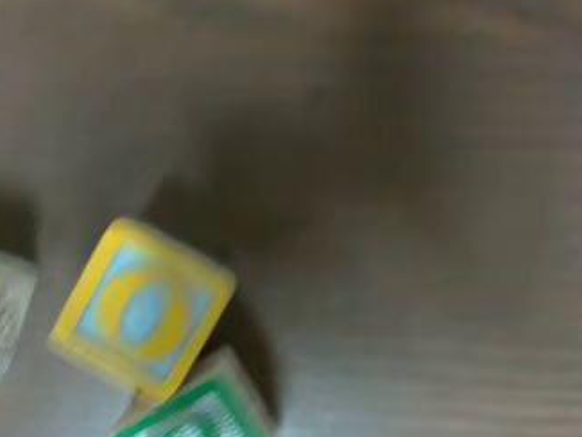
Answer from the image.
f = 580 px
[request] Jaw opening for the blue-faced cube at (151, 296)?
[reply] 1.2 in
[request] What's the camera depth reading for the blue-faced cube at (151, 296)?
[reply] 4.9 in
